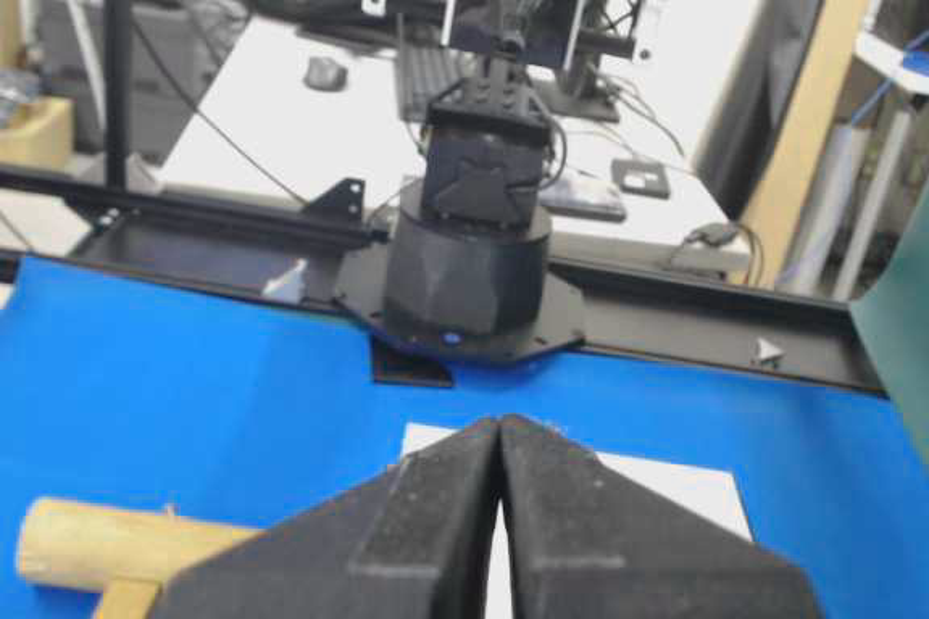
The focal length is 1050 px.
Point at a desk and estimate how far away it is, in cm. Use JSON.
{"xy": [292, 113], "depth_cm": 132.0}
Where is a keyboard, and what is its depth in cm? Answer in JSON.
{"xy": [423, 73], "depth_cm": 151.7}
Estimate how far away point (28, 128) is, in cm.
257.7
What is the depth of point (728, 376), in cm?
83.1
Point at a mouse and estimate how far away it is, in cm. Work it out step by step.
Location: (326, 68)
Endpoints: (304, 74), (347, 74)
Size in the image = 347 - 304 = 43 px
True size: about 6.0 cm
Depth = focal length * true size / size in the image = 1050 * 6.0 / 43 = 146.5 cm
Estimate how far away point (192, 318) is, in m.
0.757
